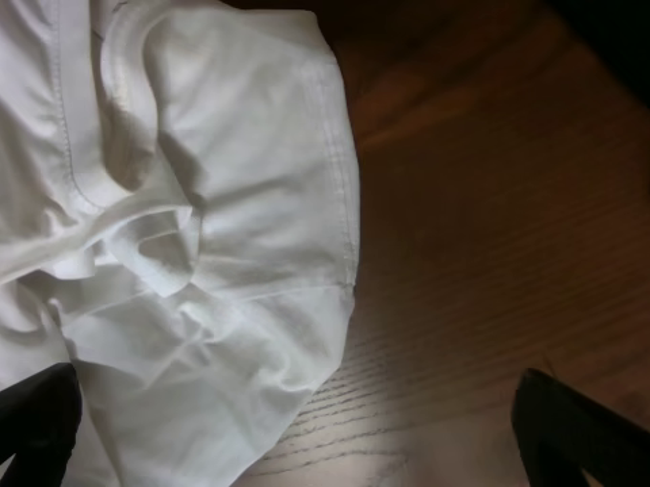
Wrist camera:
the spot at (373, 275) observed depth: 24.8 centimeters.
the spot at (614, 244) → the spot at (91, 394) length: 29.6 centimeters.
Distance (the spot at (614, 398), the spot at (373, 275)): 15.9 centimeters.
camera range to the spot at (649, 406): 26.5 centimeters.
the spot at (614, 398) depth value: 26.4 centimeters.
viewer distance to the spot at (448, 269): 24.8 centimeters.
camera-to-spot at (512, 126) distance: 23.4 centimeters.
